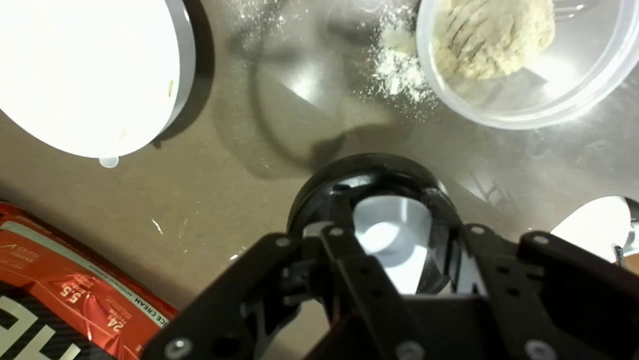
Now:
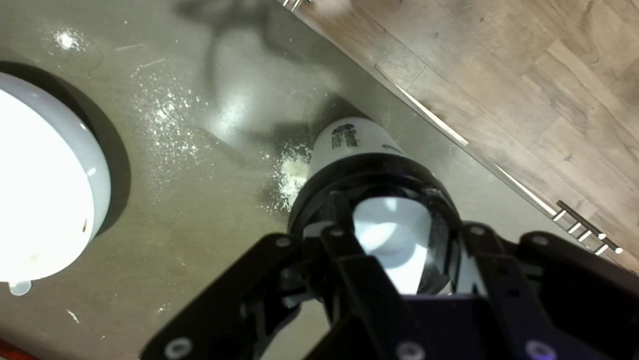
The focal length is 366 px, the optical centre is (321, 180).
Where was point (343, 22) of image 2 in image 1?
out of view
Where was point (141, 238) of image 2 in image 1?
[224, 135]
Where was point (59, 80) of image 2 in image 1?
out of view
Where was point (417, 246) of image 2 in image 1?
moved
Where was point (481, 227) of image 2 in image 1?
on the gripper
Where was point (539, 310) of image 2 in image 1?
on the gripper
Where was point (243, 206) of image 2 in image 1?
[333, 92]
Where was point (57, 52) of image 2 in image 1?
out of view
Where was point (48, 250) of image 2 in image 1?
[134, 124]
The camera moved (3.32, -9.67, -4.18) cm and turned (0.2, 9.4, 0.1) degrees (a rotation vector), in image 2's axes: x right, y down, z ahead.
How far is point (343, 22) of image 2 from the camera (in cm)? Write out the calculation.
Match in image 1: out of view, so can't triangulate
Depth: about 116.2 cm
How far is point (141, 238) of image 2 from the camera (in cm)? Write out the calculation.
Match in image 1: (224, 135)
Lens distortion: small
Corrected for the turn = (224, 135) rotated by (-0.2, -9.4, -0.1) degrees = (156, 134)
Disparity in y = 134 - 238 = -104 px
Pixels from centre = 134 - 180 = -46 px
Depth = (focal length * move down - pixels from centre * move ahead) / disparity = (366 * (-9.67) - (-46) * (-4.18)) / (-104) = (-3539.22 - 192.28) / (-104) = -3731.5 / (-104) = 35.9 cm
